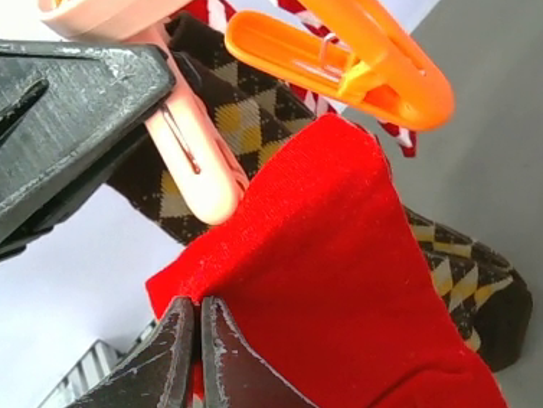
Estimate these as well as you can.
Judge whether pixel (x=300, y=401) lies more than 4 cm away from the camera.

Yes

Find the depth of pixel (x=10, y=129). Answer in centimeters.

15.3 cm

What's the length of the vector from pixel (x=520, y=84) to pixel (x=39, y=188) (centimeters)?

51.9 cm

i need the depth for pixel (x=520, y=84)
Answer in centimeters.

56.1 cm

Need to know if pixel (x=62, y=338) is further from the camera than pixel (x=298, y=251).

Yes

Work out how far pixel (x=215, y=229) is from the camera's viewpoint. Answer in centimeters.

15.2 cm

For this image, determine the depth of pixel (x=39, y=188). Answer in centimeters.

14.9 cm

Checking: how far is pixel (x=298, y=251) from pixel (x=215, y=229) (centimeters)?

2.5 cm

